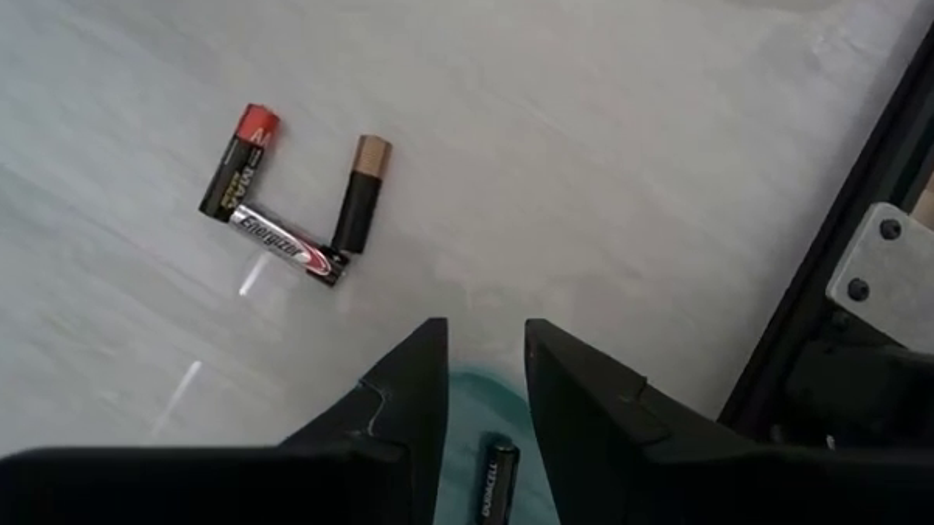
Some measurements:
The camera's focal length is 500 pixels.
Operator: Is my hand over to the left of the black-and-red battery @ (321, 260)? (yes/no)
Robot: No
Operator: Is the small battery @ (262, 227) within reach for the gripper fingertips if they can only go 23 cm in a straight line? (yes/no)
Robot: Yes
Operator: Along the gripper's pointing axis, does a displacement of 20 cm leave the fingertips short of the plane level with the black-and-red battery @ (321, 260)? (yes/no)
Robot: No
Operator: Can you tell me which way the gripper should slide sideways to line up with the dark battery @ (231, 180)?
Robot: Left
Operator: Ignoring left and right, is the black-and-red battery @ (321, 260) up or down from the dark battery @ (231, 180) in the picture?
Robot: Down
